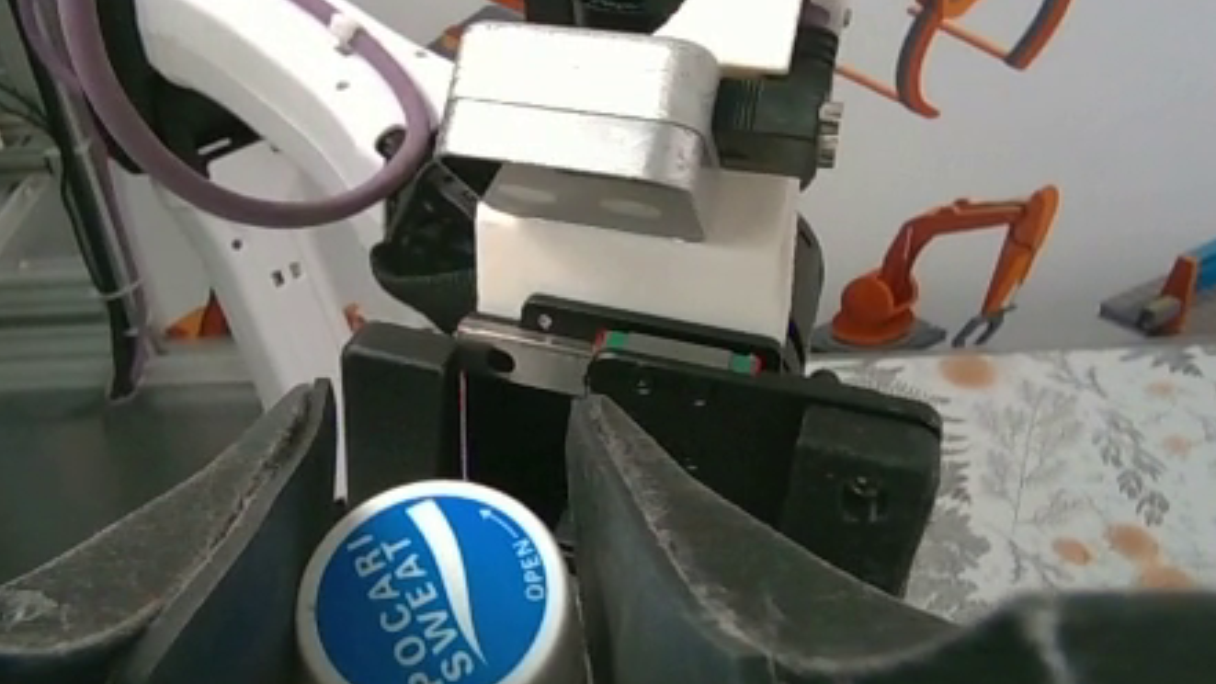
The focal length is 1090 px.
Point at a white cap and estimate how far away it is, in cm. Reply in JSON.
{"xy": [442, 652], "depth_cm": 11.3}
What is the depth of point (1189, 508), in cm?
69.8
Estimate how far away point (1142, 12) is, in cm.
74.5
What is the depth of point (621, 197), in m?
0.170
